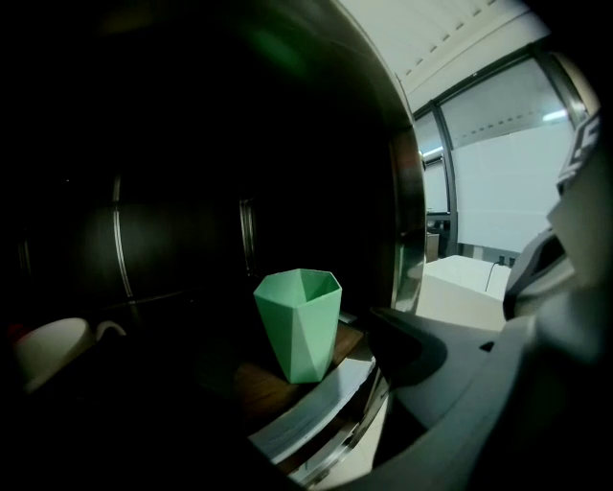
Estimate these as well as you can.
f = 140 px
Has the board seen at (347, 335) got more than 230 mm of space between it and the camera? no
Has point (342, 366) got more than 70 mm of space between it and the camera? yes
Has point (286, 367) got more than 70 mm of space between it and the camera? yes
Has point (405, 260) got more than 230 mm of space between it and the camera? no
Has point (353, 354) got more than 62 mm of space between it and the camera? yes
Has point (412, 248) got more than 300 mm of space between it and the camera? no
